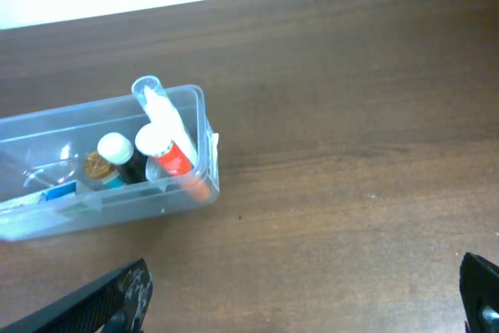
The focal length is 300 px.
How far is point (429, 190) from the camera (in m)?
0.393
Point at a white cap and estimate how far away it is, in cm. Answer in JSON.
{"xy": [114, 148], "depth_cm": 31.5}
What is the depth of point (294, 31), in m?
0.557
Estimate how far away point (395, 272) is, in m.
0.347
